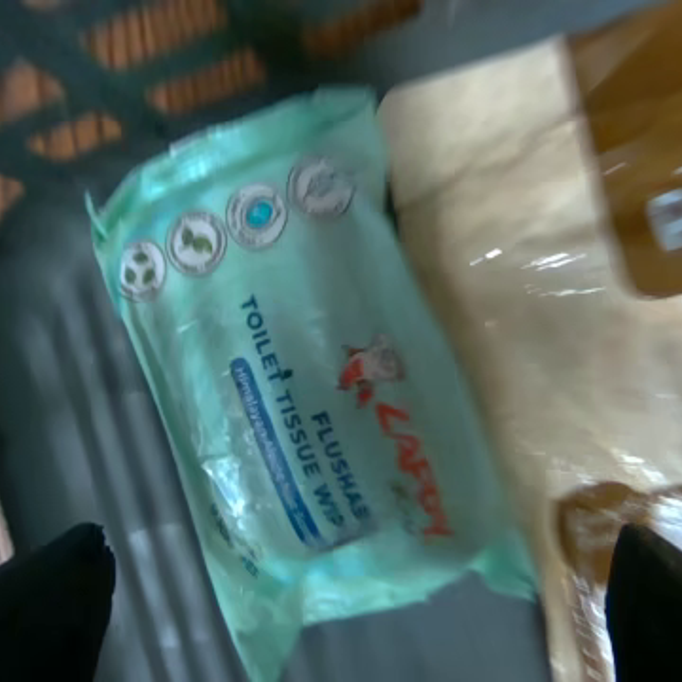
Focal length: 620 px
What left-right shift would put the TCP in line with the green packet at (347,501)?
Right: 3 mm
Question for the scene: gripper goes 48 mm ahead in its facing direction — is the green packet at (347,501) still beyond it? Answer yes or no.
No
